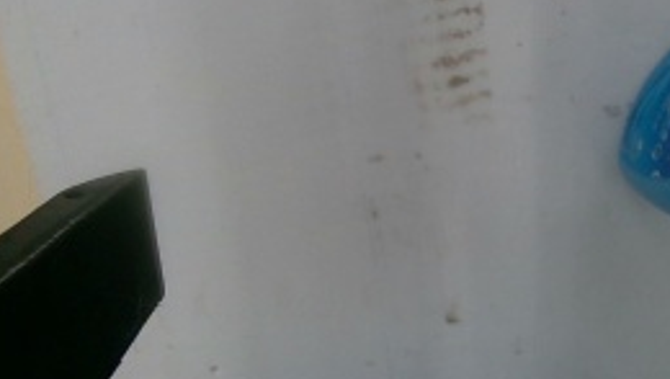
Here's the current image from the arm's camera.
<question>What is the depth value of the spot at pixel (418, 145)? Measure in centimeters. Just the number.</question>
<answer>30.2</answer>
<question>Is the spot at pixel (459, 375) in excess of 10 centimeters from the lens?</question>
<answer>yep</answer>
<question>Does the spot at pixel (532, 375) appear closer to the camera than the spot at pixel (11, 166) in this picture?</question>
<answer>yep</answer>
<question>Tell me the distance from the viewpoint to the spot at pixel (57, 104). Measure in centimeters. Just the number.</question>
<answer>34.3</answer>
